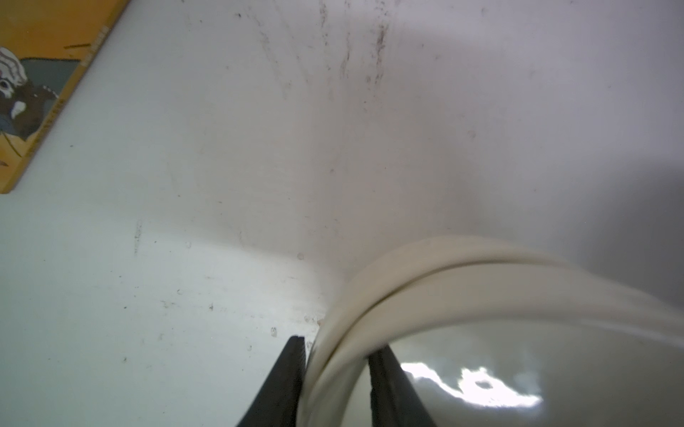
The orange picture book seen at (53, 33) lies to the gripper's left.
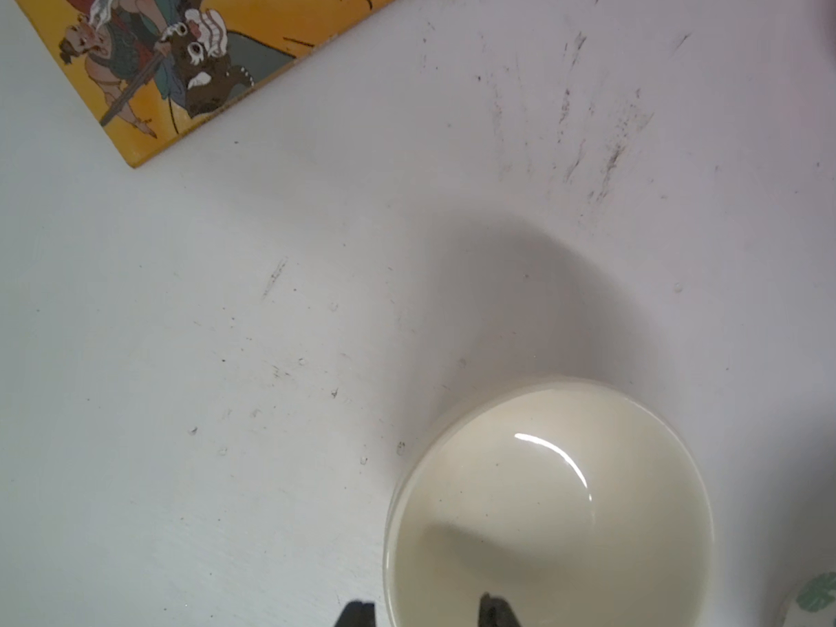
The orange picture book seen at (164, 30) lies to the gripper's left.
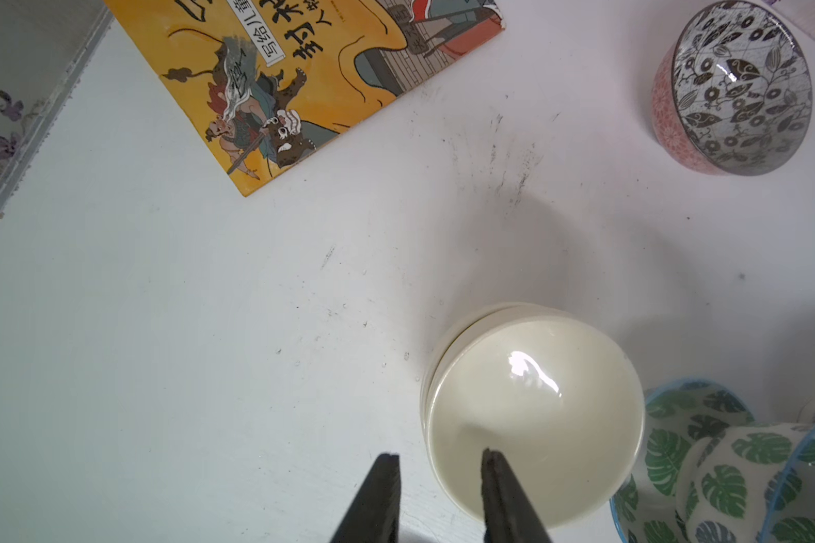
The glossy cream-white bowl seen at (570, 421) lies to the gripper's right.
